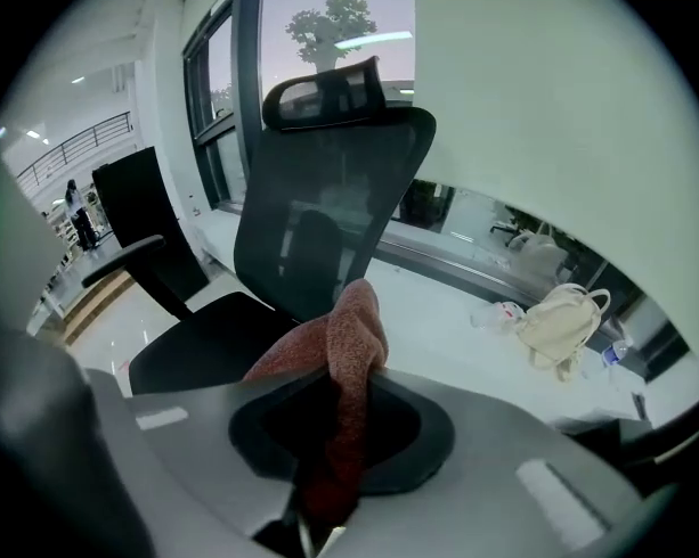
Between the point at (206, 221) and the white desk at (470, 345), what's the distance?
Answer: 188.1cm
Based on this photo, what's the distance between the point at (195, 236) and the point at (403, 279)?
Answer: 187.9cm
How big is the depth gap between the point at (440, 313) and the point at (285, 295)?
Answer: 8.6cm
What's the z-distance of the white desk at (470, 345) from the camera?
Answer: 43.5cm
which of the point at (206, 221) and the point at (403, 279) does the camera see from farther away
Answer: The point at (206, 221)
